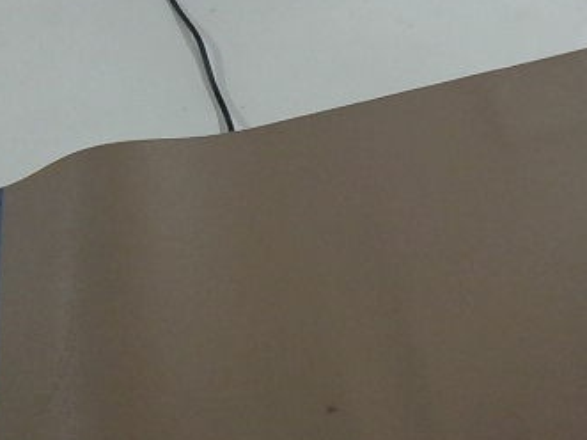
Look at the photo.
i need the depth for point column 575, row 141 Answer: 29.6 cm
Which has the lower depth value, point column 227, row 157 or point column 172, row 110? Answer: Point column 227, row 157
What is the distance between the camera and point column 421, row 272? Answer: 28.6 cm
